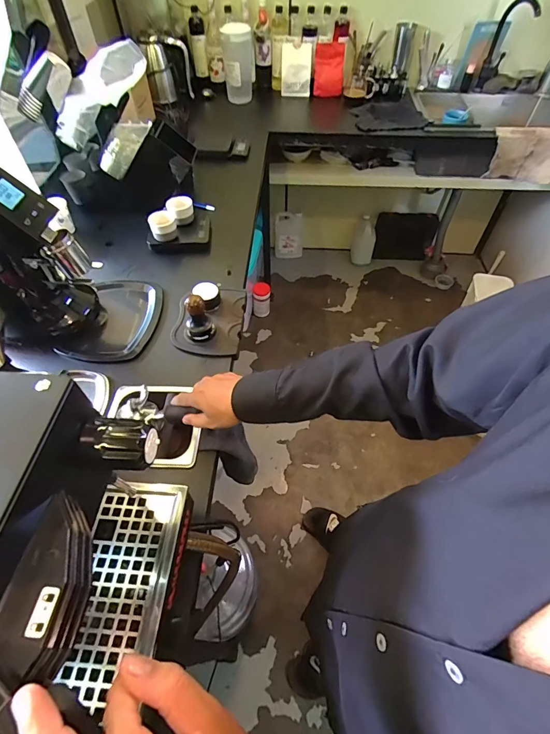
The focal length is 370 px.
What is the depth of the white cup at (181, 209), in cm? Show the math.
Edges: (179, 195), (179, 226)
Physical size: about 8.2 cm
Size in the image = 226 - 195 = 31 px
Depth = focal length * physical size / size in the image = 370 * 8.2 / 31 = 97.9 cm
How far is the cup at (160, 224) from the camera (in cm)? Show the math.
Edges: (162, 209), (162, 242)
Physical size: about 8.5 cm
Size in the image = 242 - 209 = 33 px
Depth = focal length * physical size / size in the image = 370 * 8.5 / 33 = 95.3 cm
